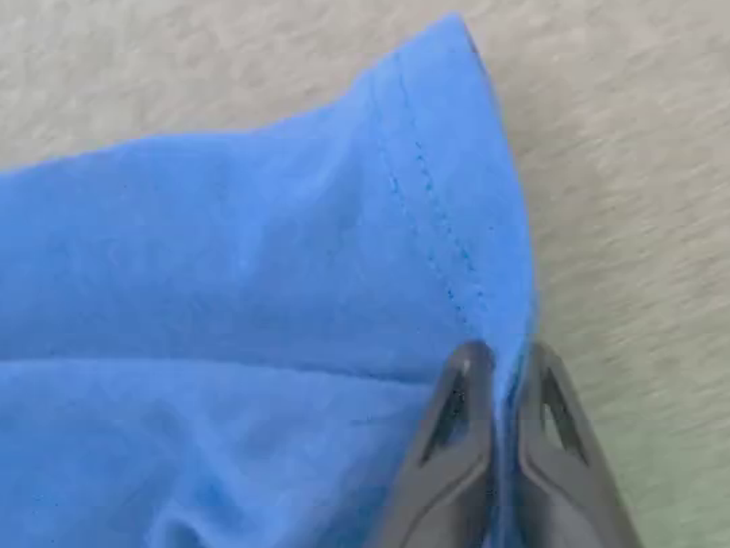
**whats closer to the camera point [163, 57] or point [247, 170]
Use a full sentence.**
Of point [247, 170] and point [163, 57], the one nearer the lens is point [247, 170].

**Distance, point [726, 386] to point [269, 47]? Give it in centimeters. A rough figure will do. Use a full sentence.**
The segment joining point [726, 386] and point [269, 47] has a length of 11 centimetres.

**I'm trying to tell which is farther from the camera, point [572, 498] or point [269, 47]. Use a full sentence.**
Ranking point [572, 498] and point [269, 47] by depth, the farther comes out as point [269, 47].

